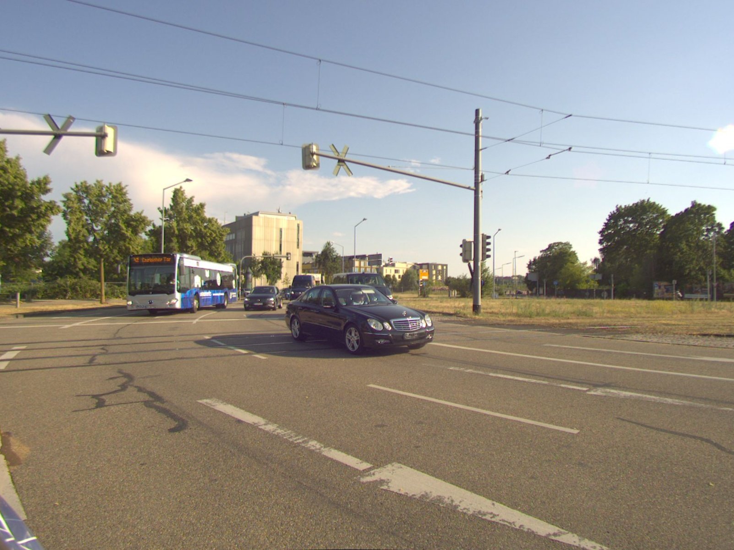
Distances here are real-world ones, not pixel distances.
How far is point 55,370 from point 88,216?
98.8 feet

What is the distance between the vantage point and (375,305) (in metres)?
11.5

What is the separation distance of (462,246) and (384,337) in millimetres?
10993

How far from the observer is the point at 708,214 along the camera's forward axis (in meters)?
72.0

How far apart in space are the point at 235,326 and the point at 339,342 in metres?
8.48

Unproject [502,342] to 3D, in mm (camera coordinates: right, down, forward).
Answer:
(3471, 1689, 11906)

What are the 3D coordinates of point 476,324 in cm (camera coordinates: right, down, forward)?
(410, 181, 1730)

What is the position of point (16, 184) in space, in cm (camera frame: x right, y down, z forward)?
(-1720, -431, 2190)

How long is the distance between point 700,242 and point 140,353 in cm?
8822

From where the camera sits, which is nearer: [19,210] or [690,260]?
[19,210]

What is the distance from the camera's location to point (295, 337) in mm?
12052

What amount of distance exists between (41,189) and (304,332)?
19.2m

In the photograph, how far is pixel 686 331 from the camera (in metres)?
14.4

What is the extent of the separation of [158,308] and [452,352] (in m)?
16.7

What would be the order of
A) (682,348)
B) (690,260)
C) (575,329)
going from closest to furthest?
1. (682,348)
2. (575,329)
3. (690,260)

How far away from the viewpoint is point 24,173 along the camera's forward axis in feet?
76.9

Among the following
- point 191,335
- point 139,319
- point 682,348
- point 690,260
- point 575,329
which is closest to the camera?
point 682,348

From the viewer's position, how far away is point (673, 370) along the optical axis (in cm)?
791

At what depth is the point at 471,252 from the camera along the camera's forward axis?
19.8 meters

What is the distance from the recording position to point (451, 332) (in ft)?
47.8

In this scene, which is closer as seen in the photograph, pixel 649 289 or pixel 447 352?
pixel 447 352

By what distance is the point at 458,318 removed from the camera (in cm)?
1911
